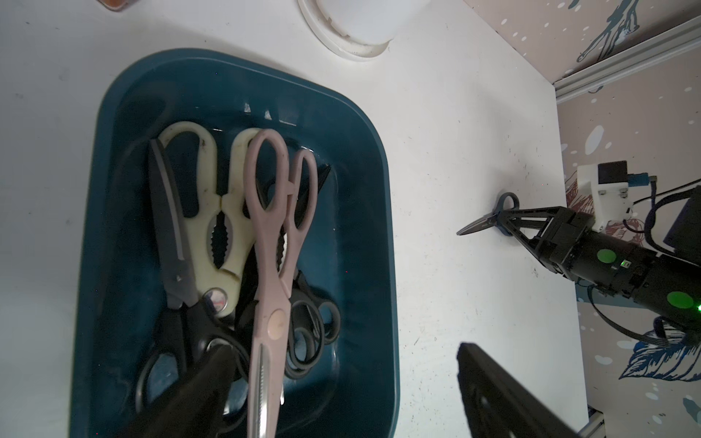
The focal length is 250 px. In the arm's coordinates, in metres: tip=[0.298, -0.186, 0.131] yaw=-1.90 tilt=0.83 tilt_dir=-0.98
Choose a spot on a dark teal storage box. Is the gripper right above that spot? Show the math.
Dark teal storage box: pixel (205, 87)
Where the gripper would land: (281, 315)
Gap right in the image ≈ -0.052 m
Gap up in the image ≈ 0.130 m
Image right, in the arm's axes = (cos(yaw), sin(yaw)) = (cos(-1.90), sin(-1.90)) = (-0.323, -0.946)
Image up, in the arm's axes = (-sin(yaw), cos(yaw)) = (0.946, -0.323)
Move = gap right × image right + gap up × image up = -0.052 × (-0.323, -0.946) + 0.130 × (0.946, -0.323) = (0.140, 0.007) m
New position = tip + move = (0.298, -0.186) + (0.140, 0.007) = (0.438, -0.179) m
Distance to move = √(0.140² + 0.007²) = 0.140 m
Lined up (within 0.02 m)? 0.140 ≥ 0.02, so no
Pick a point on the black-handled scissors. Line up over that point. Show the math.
Black-handled scissors: pixel (188, 330)
Where the gripper would land: (281, 315)
Gap right in the image ≈ -0.050 m
Gap up in the image ≈ -0.005 m
Image right, in the arm's axes = (cos(yaw), sin(yaw)) = (cos(-1.90), sin(-1.90)) = (-0.323, -0.946)
Image up, in the arm's axes = (-sin(yaw), cos(yaw)) = (0.946, -0.323)
Move = gap right × image right + gap up × image up = -0.050 × (-0.323, -0.946) + (-0.005) × (0.946, -0.323) = (0.011, 0.049) m
New position = tip + move = (0.298, -0.186) + (0.011, 0.049) = (0.309, -0.137) m
Distance to move = √(0.011² + 0.049²) = 0.050 m
Lined up before the move (within 0.02 m)? 0.050 ≥ 0.02, so no
